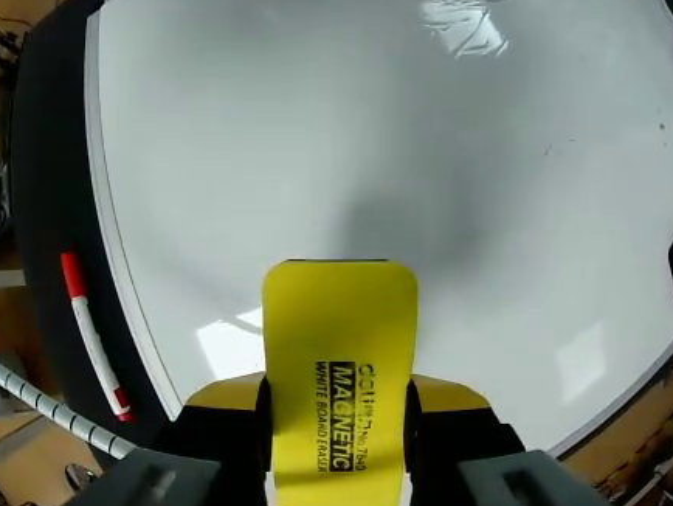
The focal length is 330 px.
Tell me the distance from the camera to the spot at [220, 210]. 20.4 centimeters.
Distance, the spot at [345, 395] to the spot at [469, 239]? 15.3 centimeters.
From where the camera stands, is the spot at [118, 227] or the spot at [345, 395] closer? The spot at [345, 395].
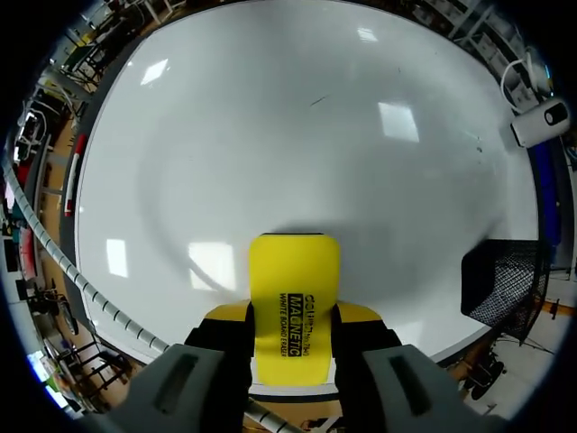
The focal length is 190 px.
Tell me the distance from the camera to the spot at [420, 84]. 14.4 centimeters.
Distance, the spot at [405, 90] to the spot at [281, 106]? 13.9 centimeters.
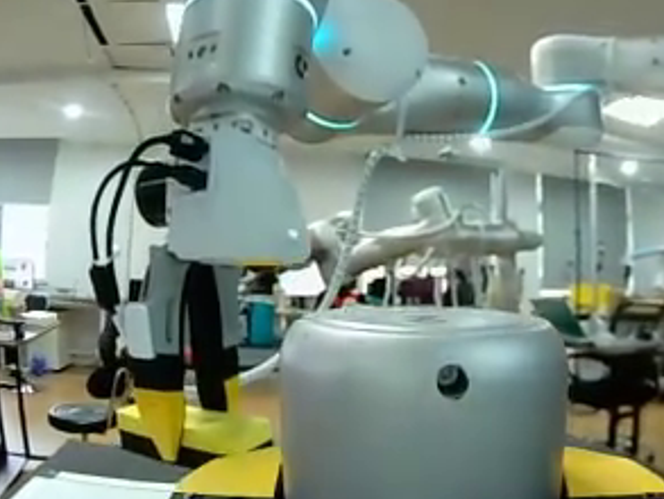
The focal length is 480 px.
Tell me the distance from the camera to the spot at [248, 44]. 27.5 centimeters.
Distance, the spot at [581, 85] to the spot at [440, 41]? 279.3 centimeters.
